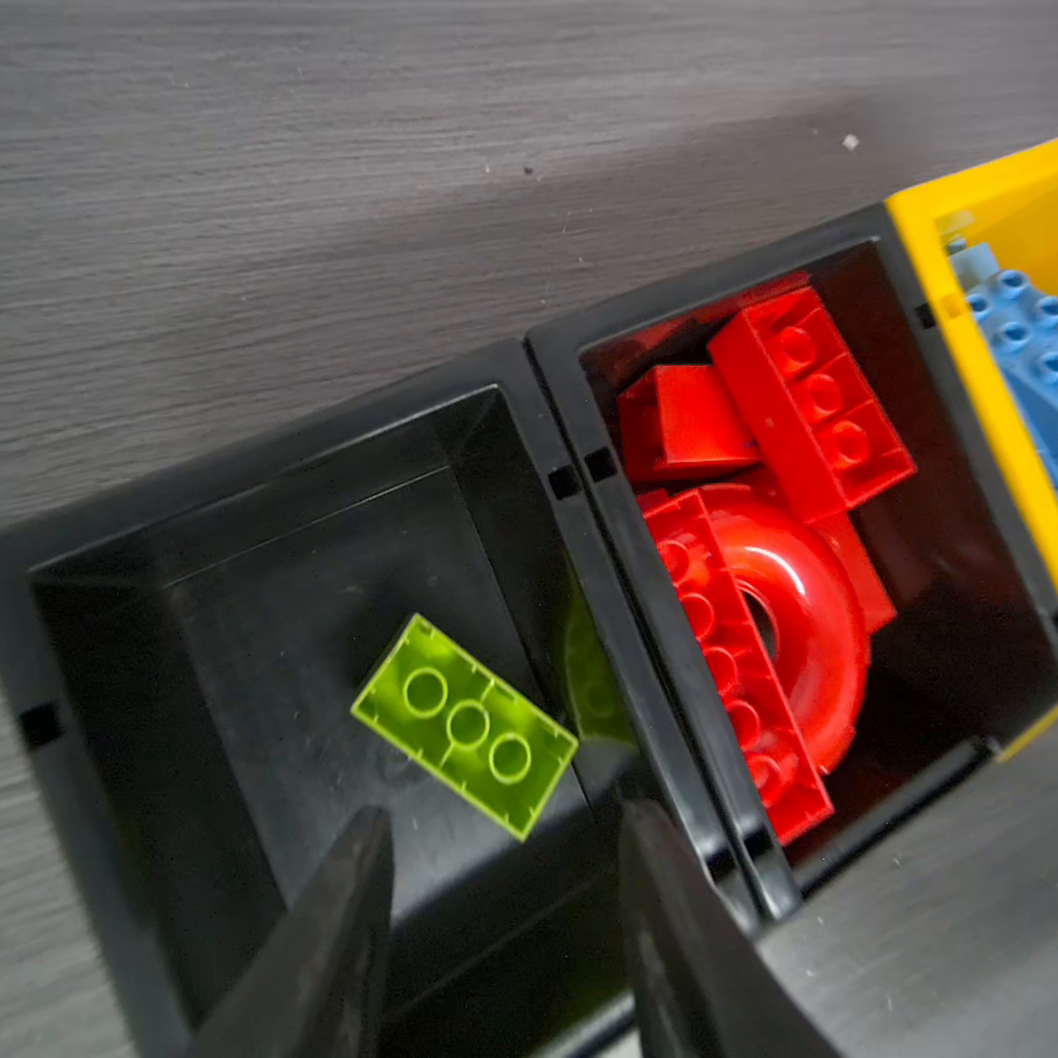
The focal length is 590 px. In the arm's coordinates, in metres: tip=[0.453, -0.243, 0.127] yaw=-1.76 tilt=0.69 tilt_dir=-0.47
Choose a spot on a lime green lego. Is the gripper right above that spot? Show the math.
Lime green lego: pixel (465, 724)
Spot straight below the gripper: (434, 753)
Gap right in the image ≈ 0.009 m
Gap up in the image ≈ 0.007 m
Image right, in the arm's axes = (cos(yaw), sin(yaw)) = (cos(-1.76), sin(-1.76)) = (-0.188, -0.982)
Image up, in the arm's axes = (-sin(yaw), cos(yaw)) = (0.982, -0.188)
Move = gap right · image right + gap up · image up = 0.009 · (-0.188, -0.982) + 0.007 · (0.982, -0.188) = (0.005, -0.010) m
Target = tip + move = (0.453, -0.243) + (0.005, -0.010) = (0.458, -0.253) m
Distance to move = √(0.005² + (-0.010)²) = 0.011 m
Lined up (within 0.02 m)? 0.011 < 0.02, so yes
